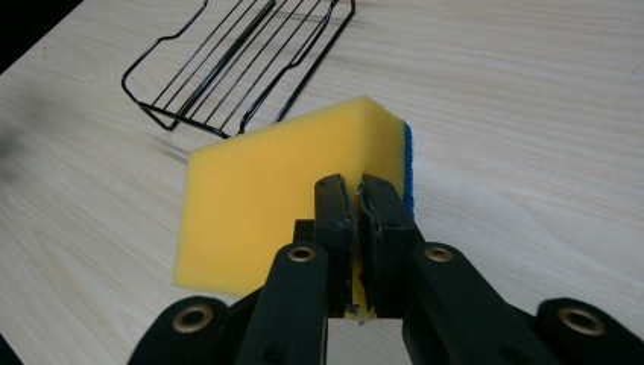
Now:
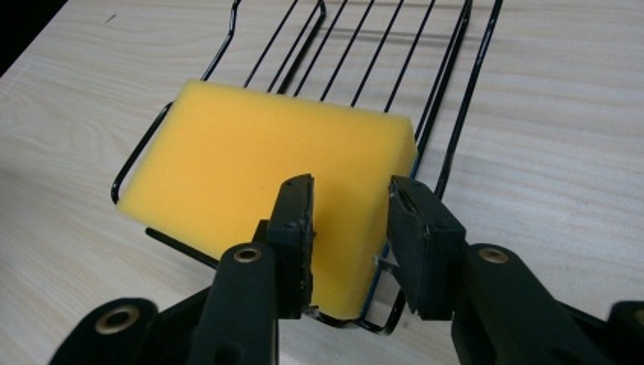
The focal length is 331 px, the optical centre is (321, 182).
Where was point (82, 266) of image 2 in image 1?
[96, 143]
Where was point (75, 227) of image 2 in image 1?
[94, 122]
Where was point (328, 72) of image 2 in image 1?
[267, 37]
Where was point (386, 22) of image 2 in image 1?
[308, 9]
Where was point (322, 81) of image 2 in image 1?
[263, 42]
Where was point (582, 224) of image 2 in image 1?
hidden
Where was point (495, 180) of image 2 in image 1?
[340, 95]
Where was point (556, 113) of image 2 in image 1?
[382, 62]
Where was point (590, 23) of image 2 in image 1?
[416, 16]
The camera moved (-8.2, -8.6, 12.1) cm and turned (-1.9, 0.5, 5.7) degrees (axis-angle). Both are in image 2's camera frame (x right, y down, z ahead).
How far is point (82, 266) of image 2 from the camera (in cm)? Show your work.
Match in image 1: (96, 143)
Lens distortion: small
With the camera's turn undone = (96, 143) rotated by (1.9, -0.5, -5.7) degrees = (88, 155)
Shift in y = 155 − 266 = -111 px
Pixels from centre = 155 − 182 = -27 px
Depth = (focal length × move down − pixels from centre × move ahead) ÷ shift = (331 × (-8.6) − (-27) × 12.1) ÷ (-111) = (-2846.6 − (-326.7)) ÷ (-111) = -2519.9 ÷ (-111) = 22.7 cm
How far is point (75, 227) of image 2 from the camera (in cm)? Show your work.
Match in image 1: (94, 122)
Lens distortion: small
With the camera's turn undone = (94, 122) rotated by (1.9, -0.5, -5.7) degrees = (83, 134)
Shift in y = 134 − 227 = -93 px
Pixels from centre = 134 − 182 = -48 px
Depth = (focal length × move down − pixels from centre × move ahead) ÷ shift = (331 × (-8.6) − (-48) × 12.1) ÷ (-93) = (-2846.6 − (-580.8)) ÷ (-93) = -2265.8 ÷ (-93) = 24.4 cm
